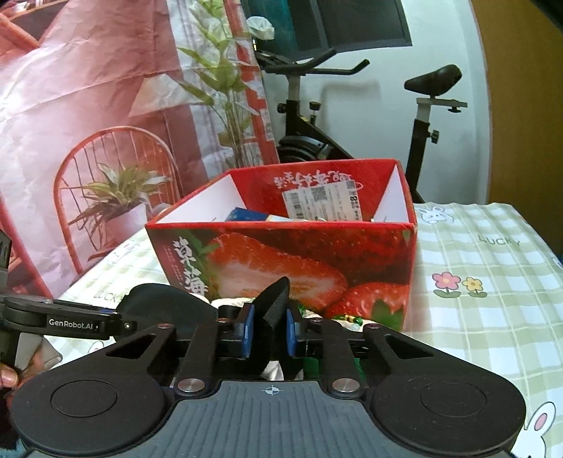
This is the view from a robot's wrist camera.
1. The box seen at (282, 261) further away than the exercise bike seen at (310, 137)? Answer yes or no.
no
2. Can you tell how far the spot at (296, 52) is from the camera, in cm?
130.0 cm
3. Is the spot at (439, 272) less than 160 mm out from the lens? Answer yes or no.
no
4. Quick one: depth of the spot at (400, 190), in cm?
27.6 cm
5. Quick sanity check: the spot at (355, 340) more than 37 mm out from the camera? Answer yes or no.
yes
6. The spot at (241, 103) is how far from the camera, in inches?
37.0 in
